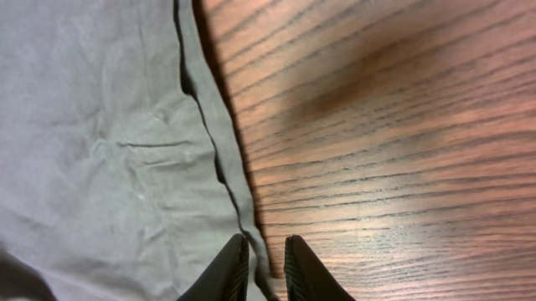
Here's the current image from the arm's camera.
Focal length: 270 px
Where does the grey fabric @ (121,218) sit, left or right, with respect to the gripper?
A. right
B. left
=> B
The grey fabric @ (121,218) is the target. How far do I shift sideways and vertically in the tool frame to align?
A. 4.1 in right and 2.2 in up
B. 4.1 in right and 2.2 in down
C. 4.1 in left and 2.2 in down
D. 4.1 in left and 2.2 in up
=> C
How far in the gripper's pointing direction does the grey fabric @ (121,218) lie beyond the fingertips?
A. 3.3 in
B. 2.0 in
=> A
